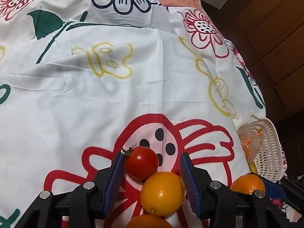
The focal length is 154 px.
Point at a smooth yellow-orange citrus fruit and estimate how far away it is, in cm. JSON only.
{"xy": [162, 194], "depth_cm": 10.4}
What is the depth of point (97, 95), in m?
0.15
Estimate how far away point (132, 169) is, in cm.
12.3
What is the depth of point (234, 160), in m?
0.16
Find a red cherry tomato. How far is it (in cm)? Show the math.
Position in the image: (141, 162)
Endpoints: (139, 180), (143, 146)
Span in the image = sqrt((143 - 139)**2 + (180 - 146)**2) = 34 px
Physical span ~ 3.0 cm
Depth = focal length * physical span / span in the image = 154 * 3.0 / 34 = 13.6 cm
